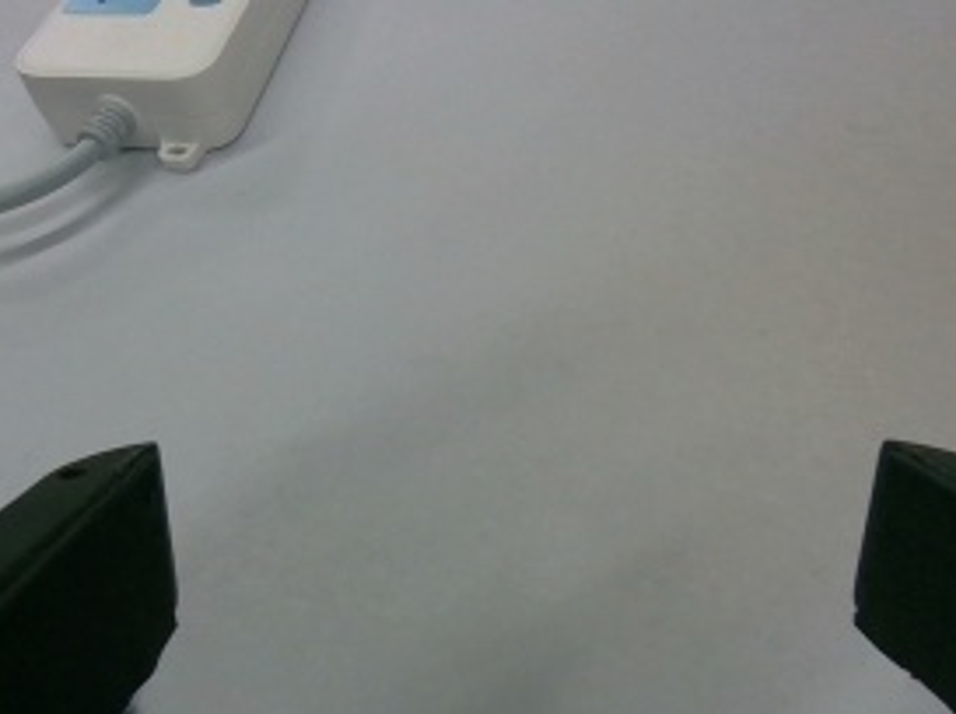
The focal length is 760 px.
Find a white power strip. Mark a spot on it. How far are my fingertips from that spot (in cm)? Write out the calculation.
Where the fingertips would meet: pixel (524, 464), depth ≈ 11.2 cm
White power strip: pixel (173, 57), depth ≈ 23.7 cm
Ahead = object depth - fingertip depth = 23.7 - 11.2 = 12.5 cm
Right of the fingertips ≈ -9.8 cm
Down from the fingertips ≈ -12.0 cm
Straight-line distance = sqrt(ahead^2 + right^2 + down^2) = sqrt(12.5^2 + (-9.8)^2 + (-12.0)^2) = 19.9 cm
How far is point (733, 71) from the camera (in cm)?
25.9
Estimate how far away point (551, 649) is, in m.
0.155
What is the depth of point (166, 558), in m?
0.092
